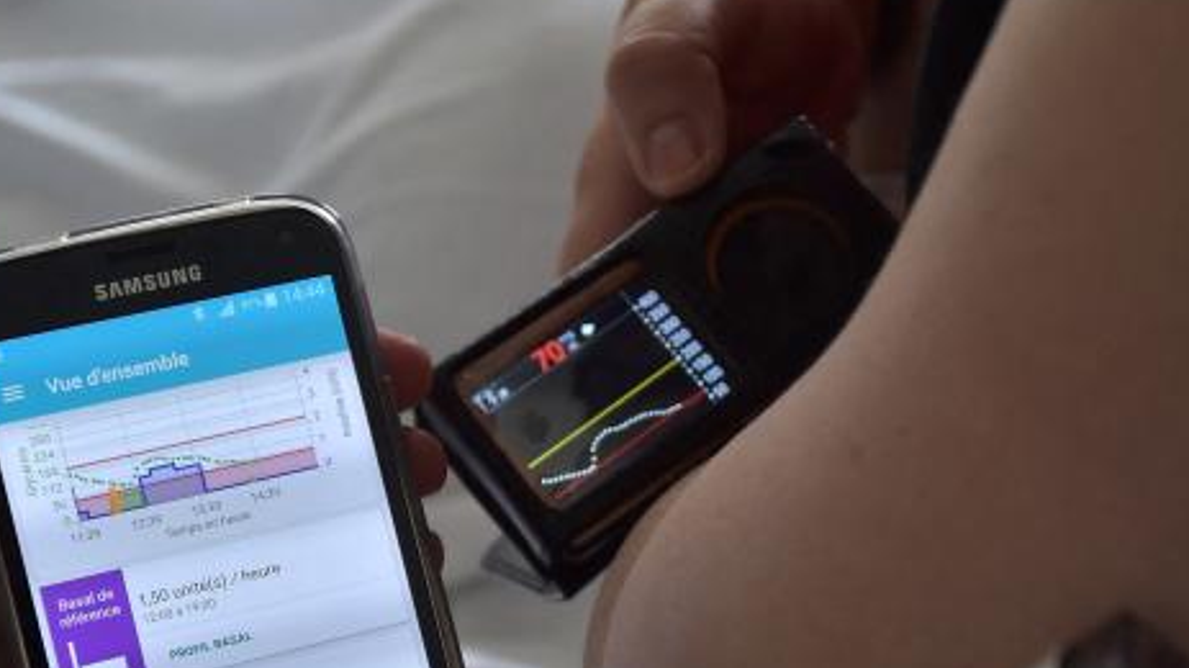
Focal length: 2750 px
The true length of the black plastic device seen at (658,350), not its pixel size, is 8.9cm.
